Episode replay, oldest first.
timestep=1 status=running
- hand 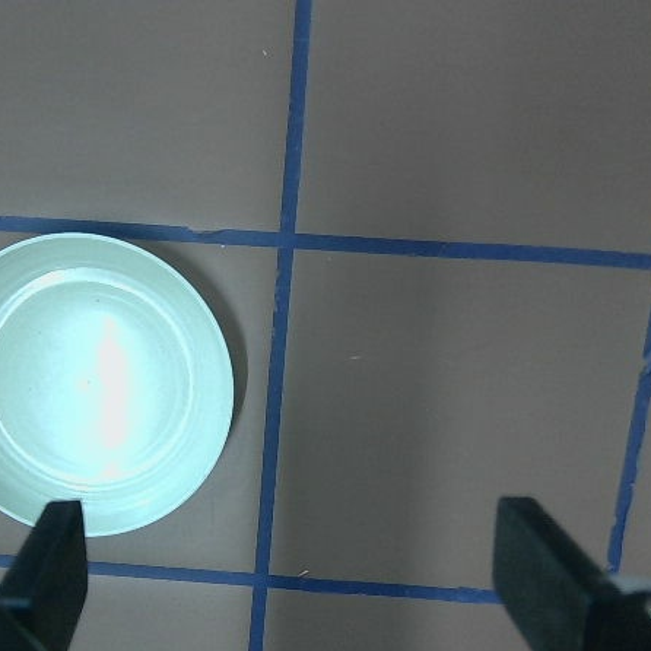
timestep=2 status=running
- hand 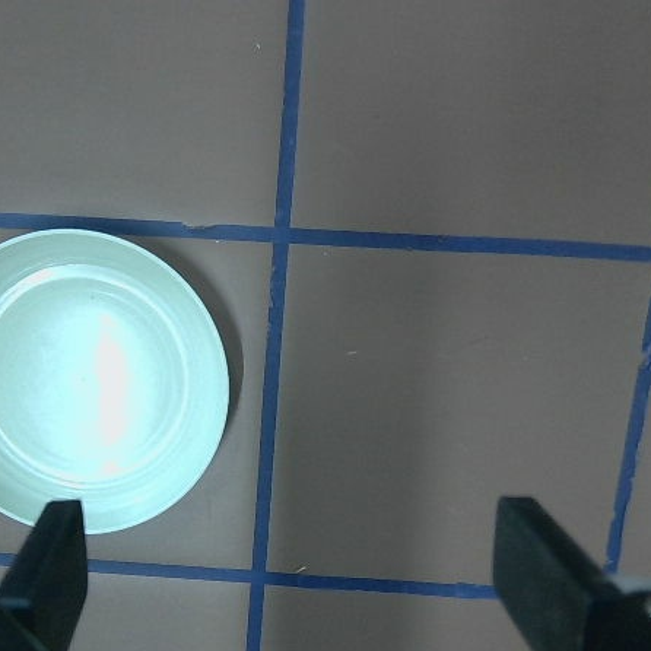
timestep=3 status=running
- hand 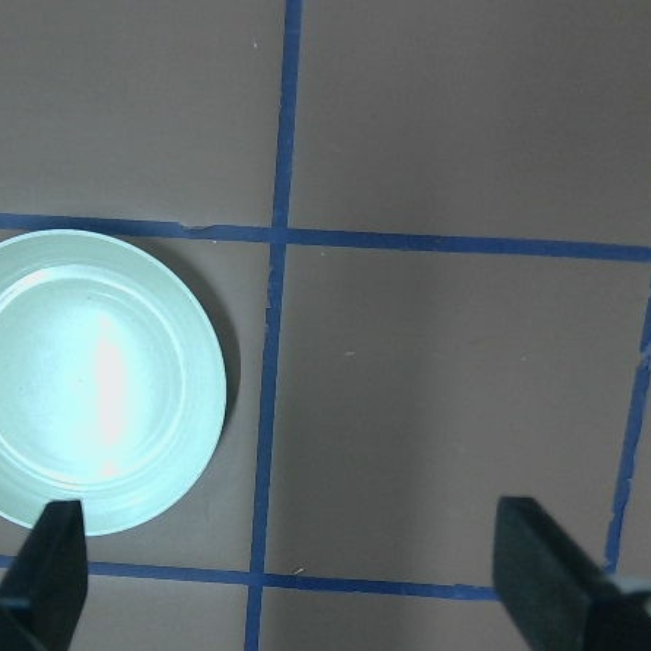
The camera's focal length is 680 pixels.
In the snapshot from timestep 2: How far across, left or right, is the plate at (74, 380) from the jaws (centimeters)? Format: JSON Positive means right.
{"right_cm": -12.6}
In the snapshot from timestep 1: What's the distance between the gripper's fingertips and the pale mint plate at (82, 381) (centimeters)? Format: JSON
{"result_cm": 31.4}
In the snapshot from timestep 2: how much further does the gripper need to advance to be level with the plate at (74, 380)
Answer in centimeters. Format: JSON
{"result_cm": 28.4}
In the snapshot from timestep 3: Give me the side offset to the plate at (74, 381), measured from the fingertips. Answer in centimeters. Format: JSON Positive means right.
{"right_cm": -12.6}
